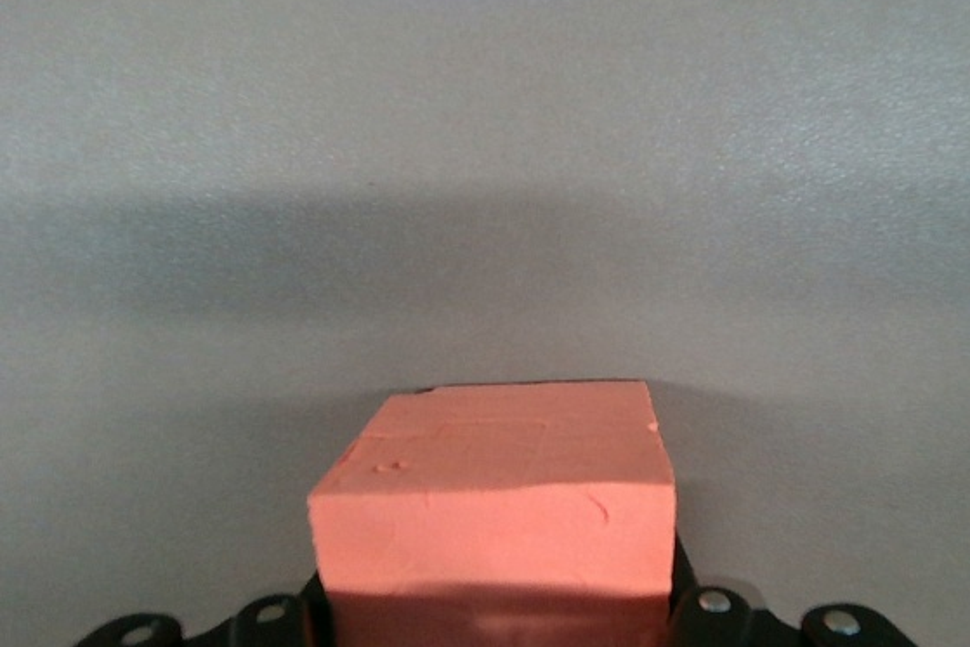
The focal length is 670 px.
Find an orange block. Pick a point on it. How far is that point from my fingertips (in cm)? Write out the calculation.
Where the fingertips would meet: at (515, 533), depth: about 16.4 cm
Orange block: at (495, 519), depth: about 10.8 cm
Forward = object depth - fingertip depth = 10.8 - 16.4 = -5.6 cm
Right of the fingertips: about 0.0 cm
Down from the fingertips: about -2.2 cm
Straight-line distance = sqrt(forward^2 + right^2 + down^2) = sqrt((-5.6)^2 + 0.0^2 + (-2.2)^2) = 6.0 cm
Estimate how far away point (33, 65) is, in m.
0.161
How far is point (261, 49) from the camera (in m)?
0.159
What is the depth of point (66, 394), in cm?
17.2
